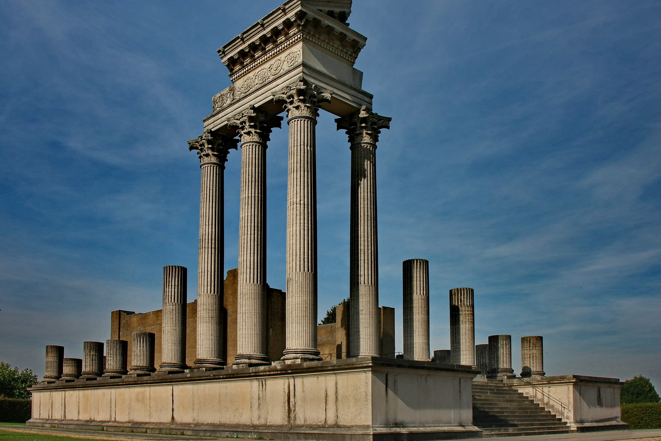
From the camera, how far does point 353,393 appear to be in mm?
20325

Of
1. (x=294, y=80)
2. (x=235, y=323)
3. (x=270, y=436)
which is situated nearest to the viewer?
(x=270, y=436)

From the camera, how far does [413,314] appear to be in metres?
28.5

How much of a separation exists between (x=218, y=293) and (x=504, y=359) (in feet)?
46.0

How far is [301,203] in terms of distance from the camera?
83.4ft

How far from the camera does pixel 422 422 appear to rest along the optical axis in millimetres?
21329

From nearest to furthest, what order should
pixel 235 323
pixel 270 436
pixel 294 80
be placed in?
pixel 270 436
pixel 294 80
pixel 235 323

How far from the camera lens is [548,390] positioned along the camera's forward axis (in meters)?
29.9

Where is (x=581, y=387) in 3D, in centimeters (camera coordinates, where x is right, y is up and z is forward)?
(1080, -720, 2945)

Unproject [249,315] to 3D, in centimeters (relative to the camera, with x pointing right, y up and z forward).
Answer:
(-307, -361, 2622)

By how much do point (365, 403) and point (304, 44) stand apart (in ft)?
46.8

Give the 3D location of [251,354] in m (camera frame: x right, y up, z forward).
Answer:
(-2.95, -5.04, 25.83)

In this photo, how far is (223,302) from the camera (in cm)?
3302

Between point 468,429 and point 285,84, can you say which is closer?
point 468,429

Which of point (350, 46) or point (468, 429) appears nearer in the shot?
point (468, 429)

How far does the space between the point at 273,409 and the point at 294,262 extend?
521cm

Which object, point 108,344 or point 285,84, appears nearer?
point 285,84

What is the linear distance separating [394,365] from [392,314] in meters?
12.3

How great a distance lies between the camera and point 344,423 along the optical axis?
805 inches

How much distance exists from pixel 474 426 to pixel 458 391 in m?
1.66

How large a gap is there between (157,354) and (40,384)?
708 centimetres

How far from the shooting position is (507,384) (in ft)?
104

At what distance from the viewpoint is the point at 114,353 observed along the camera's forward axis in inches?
1392
